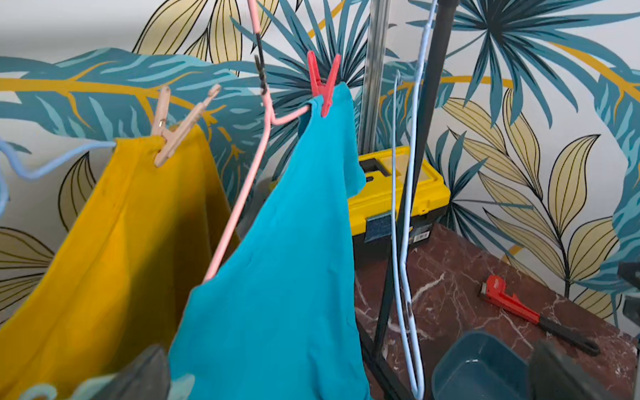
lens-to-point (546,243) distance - 77.4 cm
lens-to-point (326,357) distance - 52.0 cm
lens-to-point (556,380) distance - 8.4 cm
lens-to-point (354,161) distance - 47.3 cm
